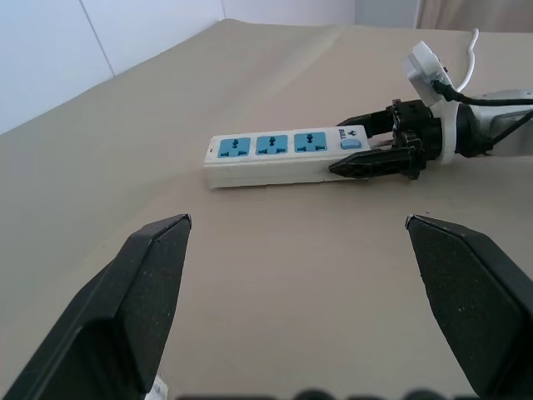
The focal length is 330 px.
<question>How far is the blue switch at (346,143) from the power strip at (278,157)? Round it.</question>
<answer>I get 7 centimetres.</answer>
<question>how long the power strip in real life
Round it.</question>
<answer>It comes to about 16 centimetres.</answer>
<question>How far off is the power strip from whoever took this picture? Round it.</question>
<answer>I'd estimate 34 centimetres.</answer>
